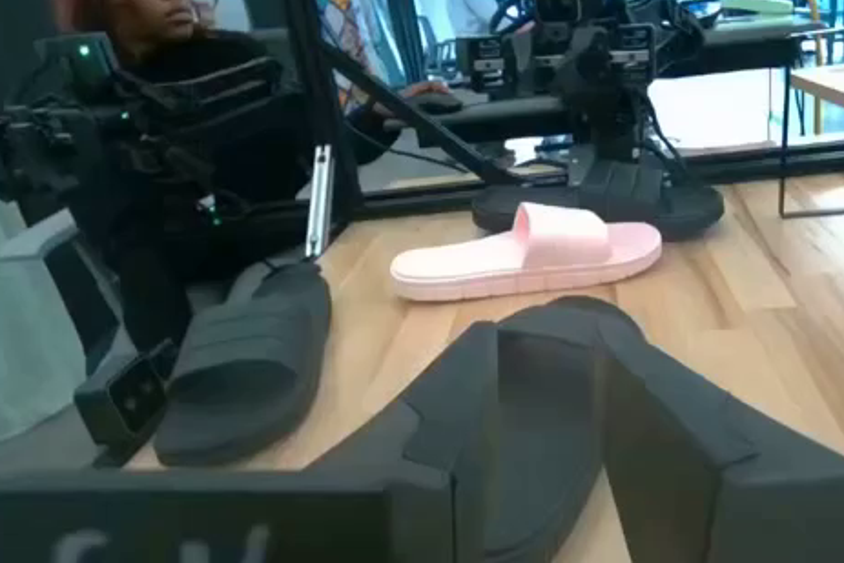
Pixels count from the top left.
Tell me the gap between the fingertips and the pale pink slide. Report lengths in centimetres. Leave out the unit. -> 41.6
